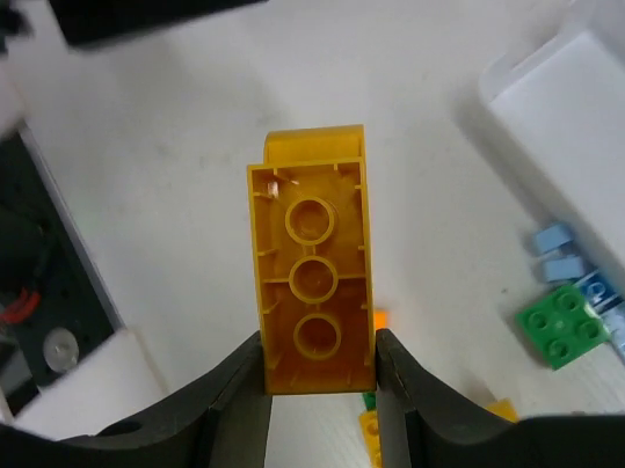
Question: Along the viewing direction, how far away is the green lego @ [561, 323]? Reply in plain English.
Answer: From the viewpoint of this photo, the green lego @ [561, 323] is 21.5 cm away.

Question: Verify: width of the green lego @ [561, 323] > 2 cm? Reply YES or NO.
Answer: YES

